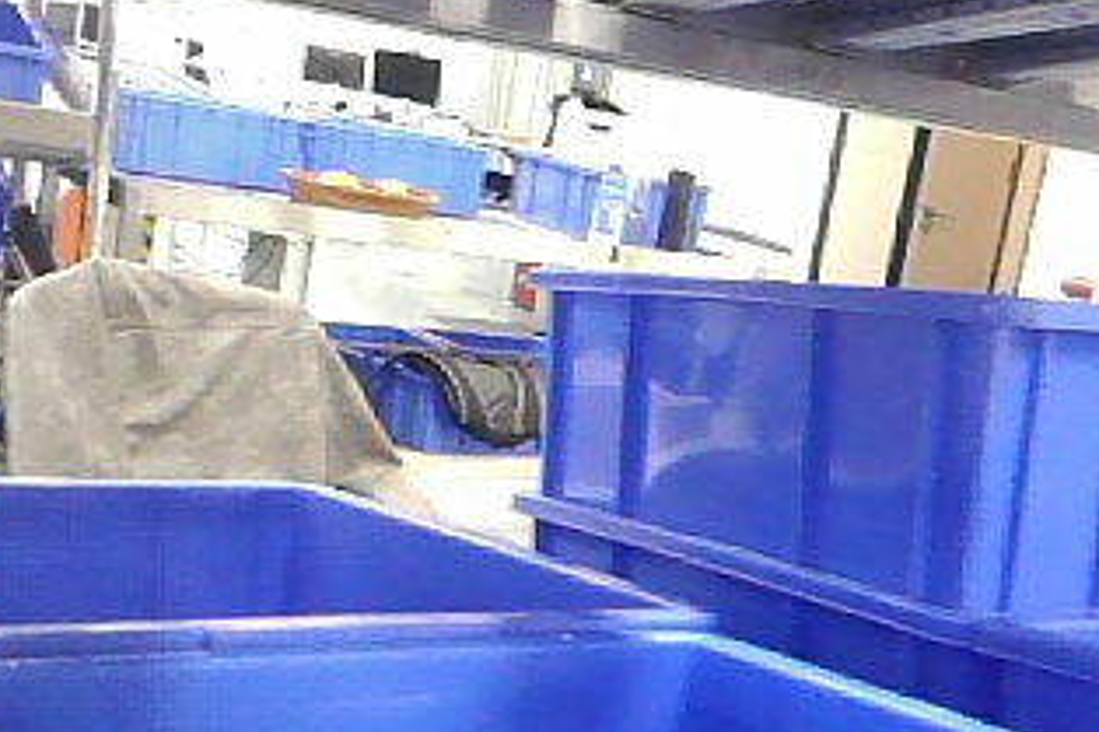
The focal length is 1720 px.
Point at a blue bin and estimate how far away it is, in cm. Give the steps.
Location: (953, 450)
Edges: (949, 606), (976, 296)
Size in the image = √((976 − 949)² + (606 − 296)²) = 311 px
True size ≈ 14.9 cm
Depth = focal length × true size / size in the image = 1720 × 14.9 / 311 = 82.4 cm
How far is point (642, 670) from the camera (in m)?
0.691
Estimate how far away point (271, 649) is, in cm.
60.3
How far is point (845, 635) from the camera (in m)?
0.878
